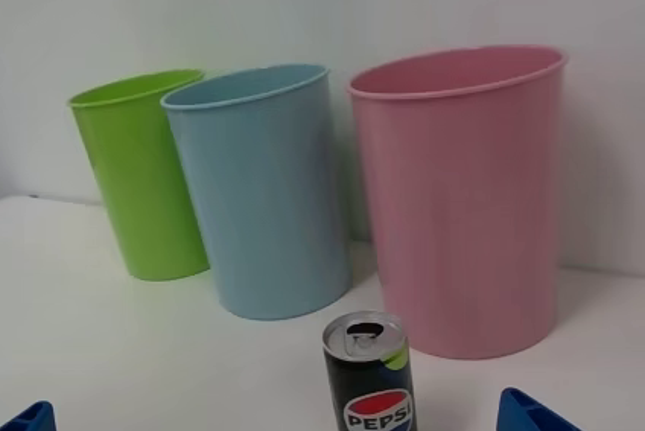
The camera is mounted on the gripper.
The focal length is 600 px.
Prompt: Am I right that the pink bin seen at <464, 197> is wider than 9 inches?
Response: no

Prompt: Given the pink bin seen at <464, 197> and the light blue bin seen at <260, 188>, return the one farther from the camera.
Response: the light blue bin

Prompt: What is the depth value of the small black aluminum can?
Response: 14.1 inches

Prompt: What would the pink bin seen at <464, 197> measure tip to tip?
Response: 10.4 inches

